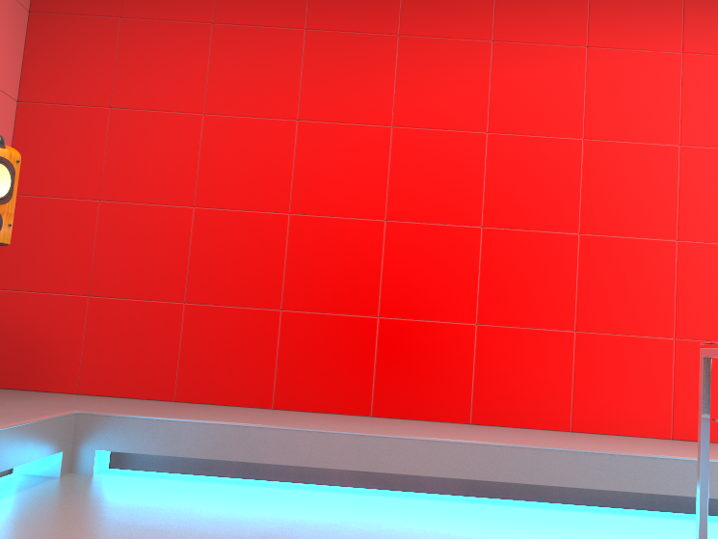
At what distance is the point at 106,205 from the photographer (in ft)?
14.7

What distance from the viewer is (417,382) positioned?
171 inches

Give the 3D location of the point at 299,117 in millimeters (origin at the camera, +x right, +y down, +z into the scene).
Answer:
(-315, -803, 4480)

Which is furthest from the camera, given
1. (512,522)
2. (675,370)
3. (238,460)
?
(675,370)

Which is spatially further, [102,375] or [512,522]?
[102,375]

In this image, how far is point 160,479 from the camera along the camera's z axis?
3.57 metres

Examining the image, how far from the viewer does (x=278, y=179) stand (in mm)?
4456

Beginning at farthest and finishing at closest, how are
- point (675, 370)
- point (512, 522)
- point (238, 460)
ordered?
point (675, 370) → point (238, 460) → point (512, 522)

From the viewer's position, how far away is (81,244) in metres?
4.46

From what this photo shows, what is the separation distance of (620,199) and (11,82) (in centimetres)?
322

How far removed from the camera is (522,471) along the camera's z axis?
350 cm

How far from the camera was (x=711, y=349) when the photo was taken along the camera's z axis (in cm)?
239

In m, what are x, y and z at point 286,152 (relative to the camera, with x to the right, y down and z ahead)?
(-0.38, -0.61, 4.47)

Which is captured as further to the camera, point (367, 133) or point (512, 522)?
point (367, 133)

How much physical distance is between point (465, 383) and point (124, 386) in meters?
1.73

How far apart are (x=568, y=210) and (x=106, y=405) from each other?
245 cm

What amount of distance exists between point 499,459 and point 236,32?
259 centimetres

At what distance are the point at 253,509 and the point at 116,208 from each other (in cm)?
201

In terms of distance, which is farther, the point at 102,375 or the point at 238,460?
the point at 102,375

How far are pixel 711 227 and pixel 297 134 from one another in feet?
7.20

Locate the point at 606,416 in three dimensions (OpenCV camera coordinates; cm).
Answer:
(124, 73, 429)

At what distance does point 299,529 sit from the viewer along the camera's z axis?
284 centimetres

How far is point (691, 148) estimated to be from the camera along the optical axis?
4388 mm
